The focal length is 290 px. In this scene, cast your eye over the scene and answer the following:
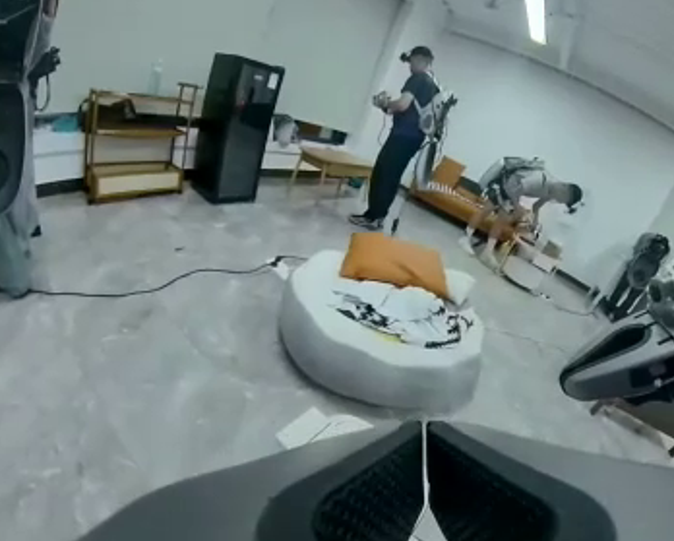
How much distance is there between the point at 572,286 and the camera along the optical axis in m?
3.289

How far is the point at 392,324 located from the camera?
115.7 cm

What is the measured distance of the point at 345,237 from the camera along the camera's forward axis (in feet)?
7.893

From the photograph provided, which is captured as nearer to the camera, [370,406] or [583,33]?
[370,406]

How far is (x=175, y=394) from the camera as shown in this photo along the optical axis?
935 millimetres

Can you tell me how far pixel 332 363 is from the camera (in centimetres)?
100.7

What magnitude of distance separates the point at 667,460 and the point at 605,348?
2.188 metres

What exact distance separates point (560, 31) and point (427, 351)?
371.8 centimetres

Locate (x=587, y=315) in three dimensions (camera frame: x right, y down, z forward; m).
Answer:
(2.822, 0.508, 2.506)

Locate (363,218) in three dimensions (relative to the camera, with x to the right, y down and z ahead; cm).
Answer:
(23.5, -49.6, 276.8)

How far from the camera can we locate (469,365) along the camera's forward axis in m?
1.067

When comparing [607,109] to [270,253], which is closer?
[270,253]

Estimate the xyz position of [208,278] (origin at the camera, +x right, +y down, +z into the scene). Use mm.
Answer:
(-649, 35, 1503)

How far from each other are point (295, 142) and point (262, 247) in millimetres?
1767

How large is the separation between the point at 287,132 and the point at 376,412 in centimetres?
281.0

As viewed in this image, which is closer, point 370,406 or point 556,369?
point 370,406

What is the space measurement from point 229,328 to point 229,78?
165.2cm

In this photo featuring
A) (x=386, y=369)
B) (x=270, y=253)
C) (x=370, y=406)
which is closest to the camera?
(x=386, y=369)

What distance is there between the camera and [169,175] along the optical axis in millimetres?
2099

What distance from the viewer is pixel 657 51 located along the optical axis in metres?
1.392

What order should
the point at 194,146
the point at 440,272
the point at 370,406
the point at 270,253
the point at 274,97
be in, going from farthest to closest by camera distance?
the point at 194,146 → the point at 274,97 → the point at 270,253 → the point at 440,272 → the point at 370,406

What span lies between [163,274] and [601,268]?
16.037 ft

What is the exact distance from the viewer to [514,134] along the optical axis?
11.336ft
